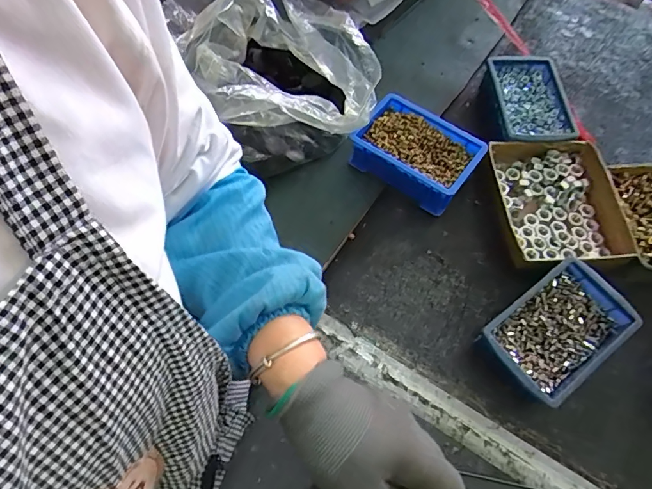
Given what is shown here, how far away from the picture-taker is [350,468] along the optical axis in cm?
26.8

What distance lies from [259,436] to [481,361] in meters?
0.25

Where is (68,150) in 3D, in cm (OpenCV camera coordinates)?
(-9.4, -3.4, 15.7)

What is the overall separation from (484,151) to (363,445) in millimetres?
388

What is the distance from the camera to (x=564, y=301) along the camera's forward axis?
46.7cm

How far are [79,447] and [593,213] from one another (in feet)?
1.91

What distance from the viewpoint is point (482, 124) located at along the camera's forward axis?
58.8 centimetres

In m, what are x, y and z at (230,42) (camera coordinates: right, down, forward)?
(-0.106, -0.225, 0.478)

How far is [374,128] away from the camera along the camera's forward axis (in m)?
0.54

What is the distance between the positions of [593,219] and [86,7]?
56.8 centimetres

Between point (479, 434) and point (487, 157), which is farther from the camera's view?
point (487, 157)

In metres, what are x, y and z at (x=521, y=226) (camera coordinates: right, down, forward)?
(0.239, -0.021, 0.523)

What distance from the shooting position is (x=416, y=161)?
0.53 m

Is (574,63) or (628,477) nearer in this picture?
(628,477)

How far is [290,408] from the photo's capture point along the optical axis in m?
0.27

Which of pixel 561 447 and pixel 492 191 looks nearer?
pixel 561 447

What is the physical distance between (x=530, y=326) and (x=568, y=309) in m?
0.05

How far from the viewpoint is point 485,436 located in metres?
0.44

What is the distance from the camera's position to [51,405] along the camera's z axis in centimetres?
15.8

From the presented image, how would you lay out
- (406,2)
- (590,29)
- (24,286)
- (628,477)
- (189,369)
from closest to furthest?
(24,286) < (189,369) < (628,477) < (406,2) < (590,29)

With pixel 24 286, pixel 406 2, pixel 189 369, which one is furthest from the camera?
pixel 406 2

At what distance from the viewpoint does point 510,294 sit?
1.631 ft

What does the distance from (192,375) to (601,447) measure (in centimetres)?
43.8
